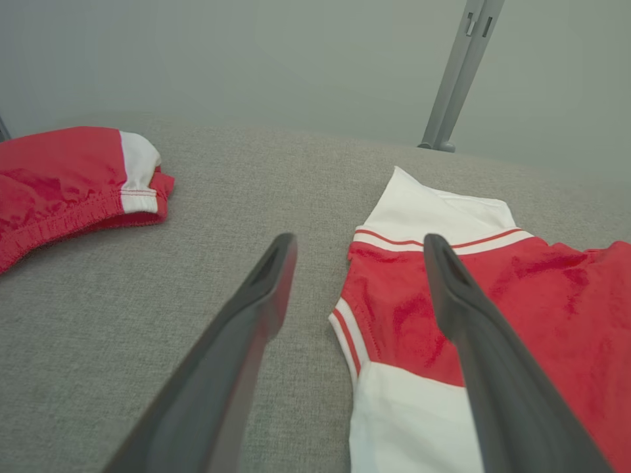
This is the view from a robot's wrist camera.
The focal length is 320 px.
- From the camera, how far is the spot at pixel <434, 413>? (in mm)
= 164
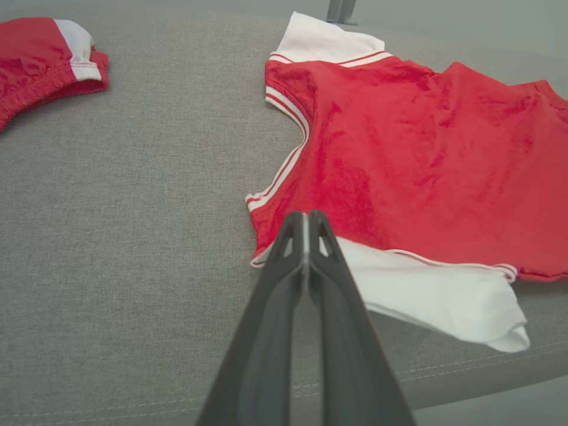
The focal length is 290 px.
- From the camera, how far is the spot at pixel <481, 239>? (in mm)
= 254
